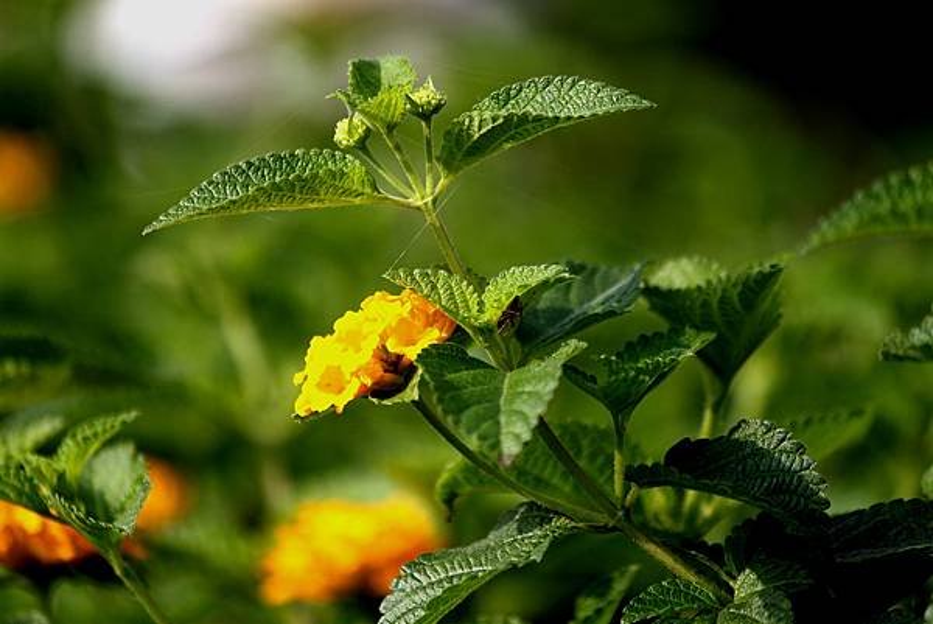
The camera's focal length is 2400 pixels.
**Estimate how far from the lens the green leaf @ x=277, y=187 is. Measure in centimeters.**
~38.8 cm.

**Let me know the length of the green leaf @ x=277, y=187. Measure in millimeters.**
~38 mm.

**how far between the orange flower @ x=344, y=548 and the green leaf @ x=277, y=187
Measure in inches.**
~6.1 in.

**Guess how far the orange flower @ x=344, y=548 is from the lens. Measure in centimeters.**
~52.4 cm.

